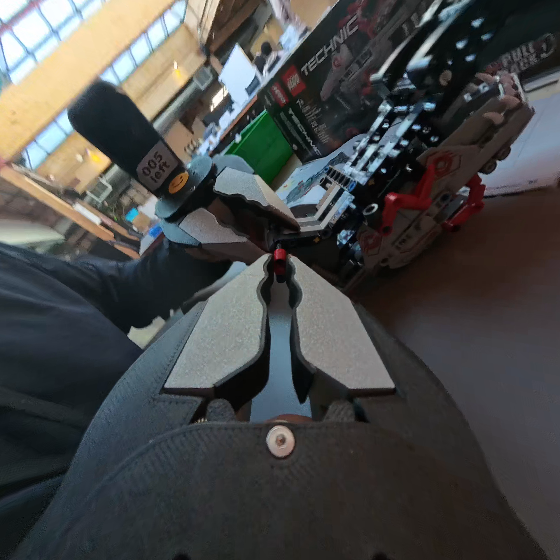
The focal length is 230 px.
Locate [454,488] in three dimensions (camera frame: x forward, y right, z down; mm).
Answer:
(43, 32, 39)

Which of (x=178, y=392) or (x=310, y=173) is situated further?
(x=310, y=173)

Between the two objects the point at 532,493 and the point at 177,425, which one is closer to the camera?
the point at 177,425

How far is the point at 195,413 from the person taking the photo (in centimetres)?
5.9

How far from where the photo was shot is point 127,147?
190 mm

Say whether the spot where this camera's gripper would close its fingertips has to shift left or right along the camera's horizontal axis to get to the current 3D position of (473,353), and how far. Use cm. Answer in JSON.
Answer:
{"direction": "right", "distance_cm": 9.6}

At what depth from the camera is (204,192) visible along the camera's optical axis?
0.213 metres

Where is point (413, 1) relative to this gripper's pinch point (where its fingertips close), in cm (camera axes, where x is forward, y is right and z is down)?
(4.6, 11.3, -22.1)

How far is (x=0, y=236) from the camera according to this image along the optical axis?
4.283 m

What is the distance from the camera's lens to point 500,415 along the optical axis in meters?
0.099

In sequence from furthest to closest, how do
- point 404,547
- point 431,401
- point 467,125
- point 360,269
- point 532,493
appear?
point 360,269 → point 467,125 → point 532,493 → point 431,401 → point 404,547

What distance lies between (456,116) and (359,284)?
11.6 cm

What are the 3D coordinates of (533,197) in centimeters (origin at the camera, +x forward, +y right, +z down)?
(14.0, 15.1, -4.9)

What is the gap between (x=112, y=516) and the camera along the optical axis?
0.040m

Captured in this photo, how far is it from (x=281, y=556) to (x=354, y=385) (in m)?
0.038

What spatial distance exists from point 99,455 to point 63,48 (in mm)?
6185

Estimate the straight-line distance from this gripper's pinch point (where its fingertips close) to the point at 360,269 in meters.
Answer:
0.057

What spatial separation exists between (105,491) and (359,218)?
0.147 m

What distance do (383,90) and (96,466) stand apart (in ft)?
0.662

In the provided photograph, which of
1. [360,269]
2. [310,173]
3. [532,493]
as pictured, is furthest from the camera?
[310,173]

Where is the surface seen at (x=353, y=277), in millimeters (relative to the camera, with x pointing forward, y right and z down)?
(168, 52, -2)

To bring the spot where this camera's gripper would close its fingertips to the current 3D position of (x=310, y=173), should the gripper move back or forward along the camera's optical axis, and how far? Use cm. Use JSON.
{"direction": "forward", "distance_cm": 24.4}

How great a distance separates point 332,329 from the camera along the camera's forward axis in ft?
0.272

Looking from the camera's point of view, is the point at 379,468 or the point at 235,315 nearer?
the point at 379,468

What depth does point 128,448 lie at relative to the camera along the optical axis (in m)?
0.052

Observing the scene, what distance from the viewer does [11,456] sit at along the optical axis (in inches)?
6.21

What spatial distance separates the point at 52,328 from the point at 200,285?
18.3 centimetres
